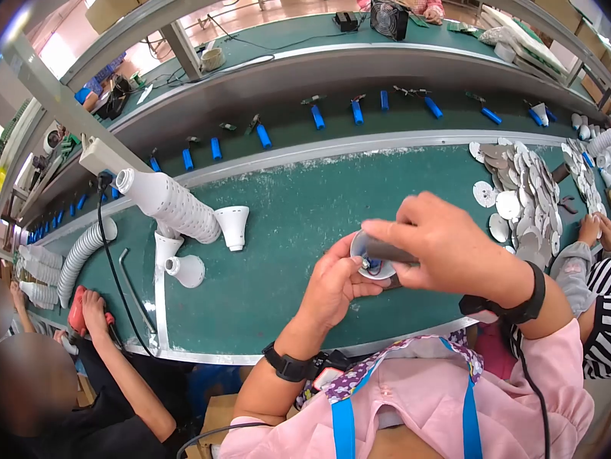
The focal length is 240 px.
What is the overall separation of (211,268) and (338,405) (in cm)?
34.2

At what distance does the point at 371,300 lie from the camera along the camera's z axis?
14.47 inches

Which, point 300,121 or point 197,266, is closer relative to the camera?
point 197,266

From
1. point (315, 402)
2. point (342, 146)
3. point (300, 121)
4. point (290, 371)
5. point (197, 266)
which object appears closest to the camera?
point (315, 402)

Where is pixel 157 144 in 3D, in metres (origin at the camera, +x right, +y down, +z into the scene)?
(-0.440, -0.251, 0.563)

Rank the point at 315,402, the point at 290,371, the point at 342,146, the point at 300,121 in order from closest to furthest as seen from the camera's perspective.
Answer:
the point at 315,402 < the point at 290,371 < the point at 342,146 < the point at 300,121

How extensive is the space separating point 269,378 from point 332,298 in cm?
13.9

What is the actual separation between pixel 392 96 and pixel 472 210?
1.147 feet

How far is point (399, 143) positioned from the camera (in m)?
0.455

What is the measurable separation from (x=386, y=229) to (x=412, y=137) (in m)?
0.357

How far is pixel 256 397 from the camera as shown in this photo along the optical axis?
0.816 feet

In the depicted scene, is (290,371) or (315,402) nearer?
(315,402)

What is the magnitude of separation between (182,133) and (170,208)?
37.3 centimetres

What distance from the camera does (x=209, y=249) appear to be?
1.447ft

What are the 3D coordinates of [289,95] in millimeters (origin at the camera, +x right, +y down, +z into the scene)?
(-44, -335, 522)

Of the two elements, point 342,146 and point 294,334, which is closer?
point 294,334

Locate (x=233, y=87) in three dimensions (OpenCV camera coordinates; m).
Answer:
(-0.188, -0.362, 0.503)

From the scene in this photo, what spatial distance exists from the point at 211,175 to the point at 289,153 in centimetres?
18.4

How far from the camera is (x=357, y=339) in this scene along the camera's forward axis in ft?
1.164

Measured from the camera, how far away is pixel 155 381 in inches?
20.29

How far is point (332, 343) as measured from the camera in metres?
0.359

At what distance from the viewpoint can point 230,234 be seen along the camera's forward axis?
1.327ft

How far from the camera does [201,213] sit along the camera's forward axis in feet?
1.252
